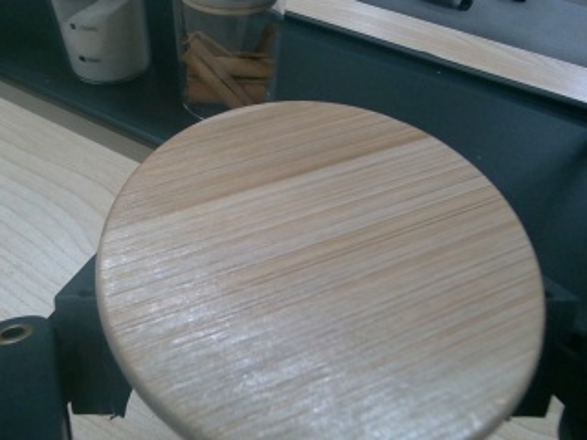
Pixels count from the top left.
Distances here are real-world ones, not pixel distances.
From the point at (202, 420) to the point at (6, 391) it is 3 centimetres.
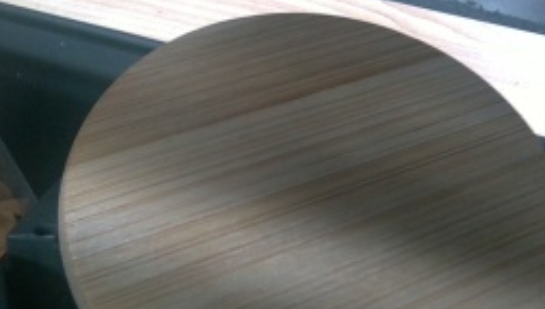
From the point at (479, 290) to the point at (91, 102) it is 18 centimetres.
